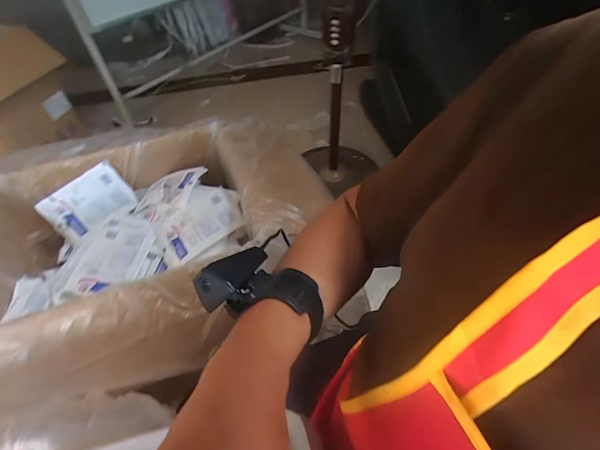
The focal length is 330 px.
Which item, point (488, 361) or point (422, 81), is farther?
point (422, 81)

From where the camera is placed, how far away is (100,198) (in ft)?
2.75

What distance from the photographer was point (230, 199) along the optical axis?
755 mm

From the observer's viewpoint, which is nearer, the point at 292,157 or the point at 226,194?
the point at 226,194

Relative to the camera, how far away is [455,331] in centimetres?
16.5

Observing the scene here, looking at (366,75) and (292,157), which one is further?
(366,75)

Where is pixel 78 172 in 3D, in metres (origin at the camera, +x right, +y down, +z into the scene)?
(-0.547, -0.131, 0.809)

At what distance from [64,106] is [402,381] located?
86.42 inches

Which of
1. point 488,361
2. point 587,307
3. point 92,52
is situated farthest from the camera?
point 92,52

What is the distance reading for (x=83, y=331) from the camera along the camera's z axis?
516mm

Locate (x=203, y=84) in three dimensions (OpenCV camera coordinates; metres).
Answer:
(-0.759, -1.111, 2.587)

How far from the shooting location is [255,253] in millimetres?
295

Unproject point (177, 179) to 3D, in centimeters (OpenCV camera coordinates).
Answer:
(-32.1, -12.0, 85.7)

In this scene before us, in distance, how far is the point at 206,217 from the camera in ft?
2.40

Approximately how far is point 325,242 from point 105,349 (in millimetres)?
458

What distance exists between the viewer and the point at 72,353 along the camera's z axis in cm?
51.5

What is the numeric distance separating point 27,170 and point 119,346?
0.51m

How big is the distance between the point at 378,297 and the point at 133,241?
552mm

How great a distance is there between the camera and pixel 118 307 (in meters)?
0.53

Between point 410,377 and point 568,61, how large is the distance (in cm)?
18.3

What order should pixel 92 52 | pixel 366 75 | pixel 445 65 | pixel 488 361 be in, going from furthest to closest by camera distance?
pixel 366 75 → pixel 92 52 → pixel 445 65 → pixel 488 361

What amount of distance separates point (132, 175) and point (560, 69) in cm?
92.4

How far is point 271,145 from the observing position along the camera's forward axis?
861 millimetres
